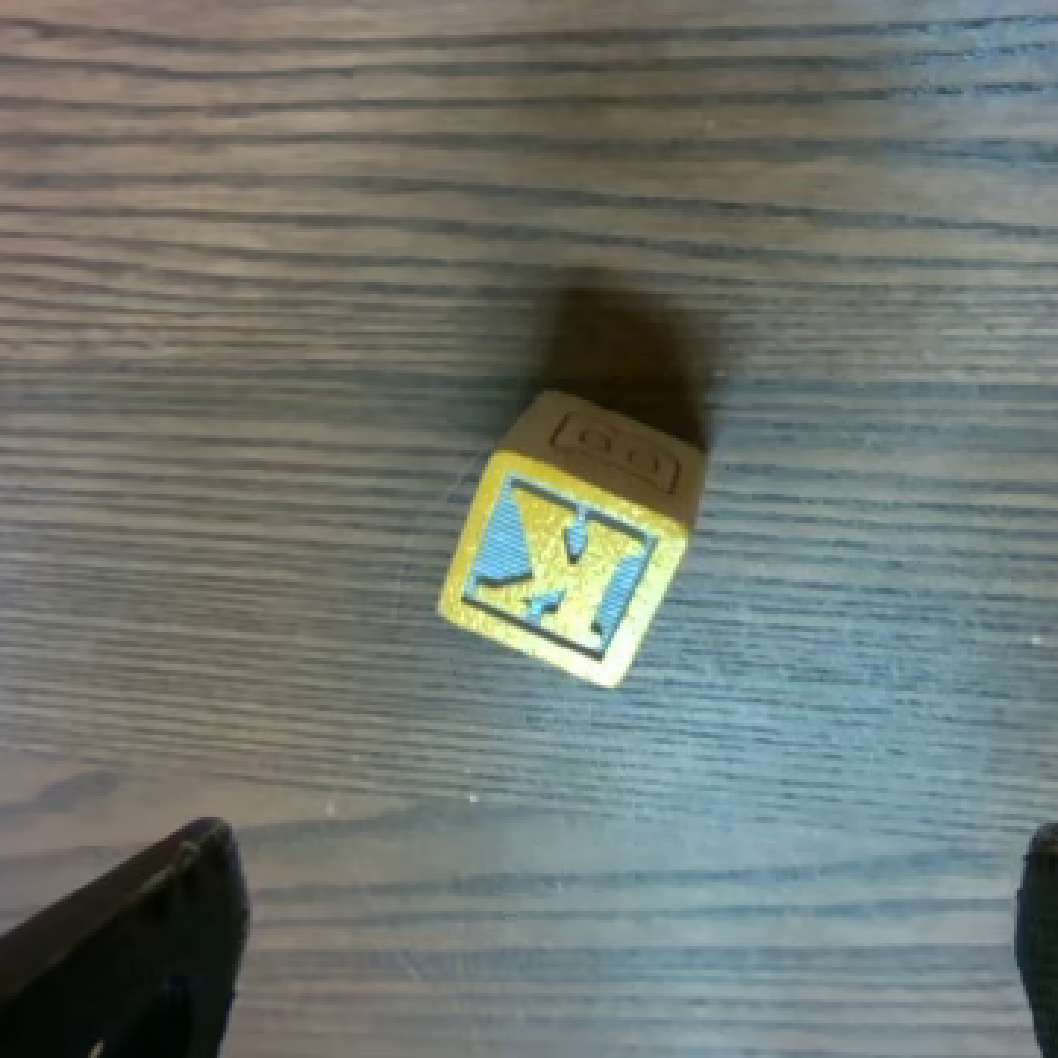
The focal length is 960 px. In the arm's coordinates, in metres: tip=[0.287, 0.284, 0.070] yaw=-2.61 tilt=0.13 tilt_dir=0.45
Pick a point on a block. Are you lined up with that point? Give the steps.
Block: pixel (586, 504)
Going straight down, the gripper lands at: (686, 550)
Gap right in the picture ≈ -0.013 m
Gap up in the picture ≈ 0.020 m
Picture right, in the arm's axes = (cos(yaw), sin(yaw)) = (cos(-2.61), sin(-2.61)) = (-0.862, -0.507)
Picture up, in the arm's axes = (-sin(yaw), cos(yaw)) = (0.507, -0.862)
Move = gap right * picture right + gap up * picture up = -0.013 * (-0.862, -0.507) + 0.020 * (0.507, -0.862) = (0.021, -0.011) m
Goal = tip + move = (0.287, 0.284) + (0.021, -0.011) = (0.308, 0.273) m
Length of the move = sqrt(0.021^2 + (-0.011)^2) = 0.024 m
Lined up (within 0.02 m)? 0.024 >= 0.02, so no
